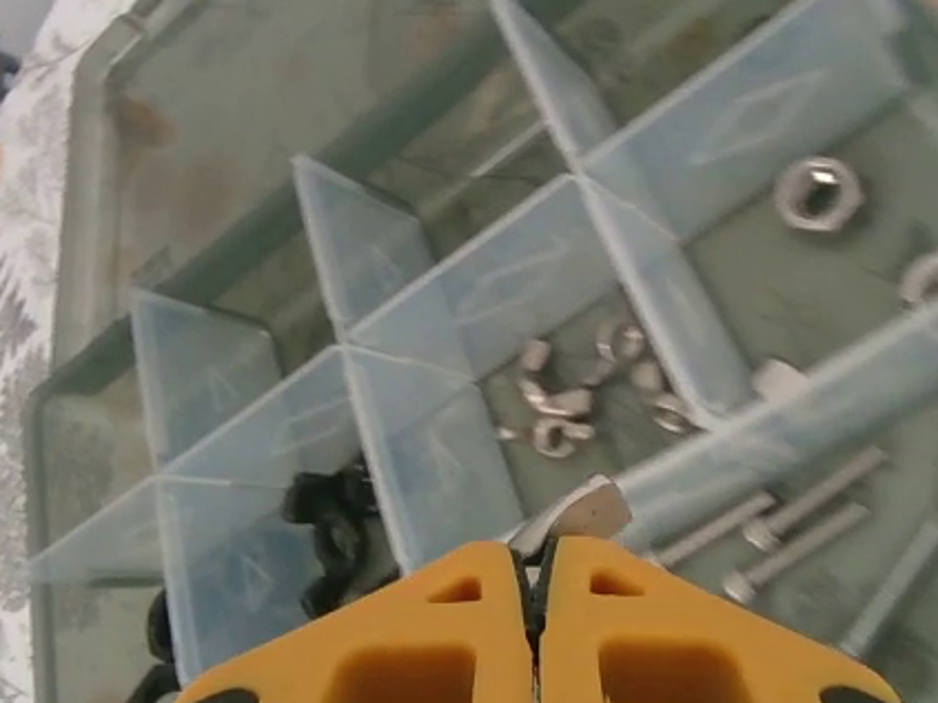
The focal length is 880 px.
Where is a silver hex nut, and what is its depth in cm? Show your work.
Pixel: (819, 194)
Endpoints: (789, 226), (849, 166)
Apparent span = sqrt((849 - 789)**2 + (226 - 166)**2) = 85 px
Real span ~ 2.0 cm
Depth = focal length * real span / apparent span = 880 * 2.0 / 85 = 20.7 cm
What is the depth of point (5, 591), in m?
0.364
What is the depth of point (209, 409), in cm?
26.8
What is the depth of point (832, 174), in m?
0.211
